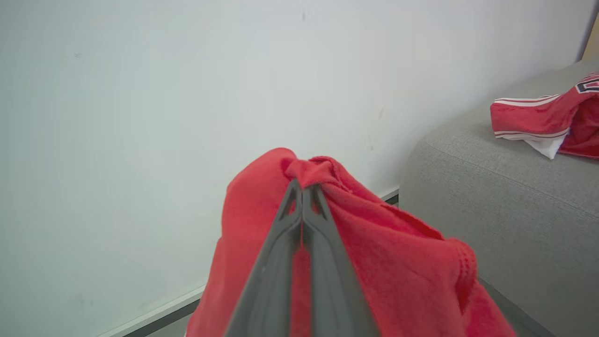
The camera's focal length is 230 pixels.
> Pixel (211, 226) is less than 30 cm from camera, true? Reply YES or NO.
NO
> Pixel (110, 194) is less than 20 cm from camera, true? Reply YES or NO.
NO
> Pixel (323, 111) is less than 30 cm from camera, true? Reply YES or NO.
NO
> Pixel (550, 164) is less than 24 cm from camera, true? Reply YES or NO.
NO
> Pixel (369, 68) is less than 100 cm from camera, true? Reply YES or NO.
YES
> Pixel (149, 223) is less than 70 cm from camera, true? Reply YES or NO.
YES
